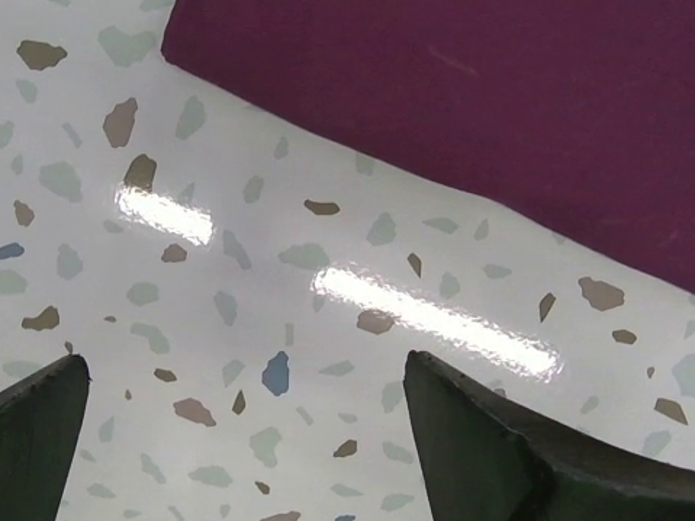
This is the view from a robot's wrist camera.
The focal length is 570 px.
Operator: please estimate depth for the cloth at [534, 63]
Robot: I'd estimate 20.1cm.
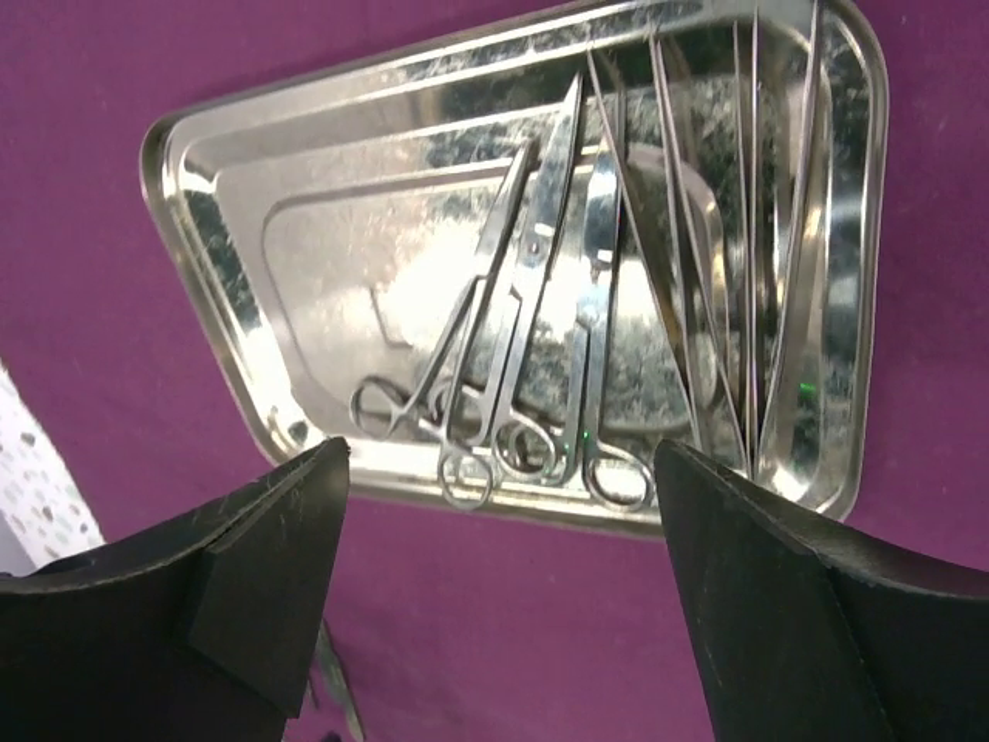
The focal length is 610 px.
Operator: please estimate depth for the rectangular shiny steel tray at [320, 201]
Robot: I'd estimate 21.4cm.
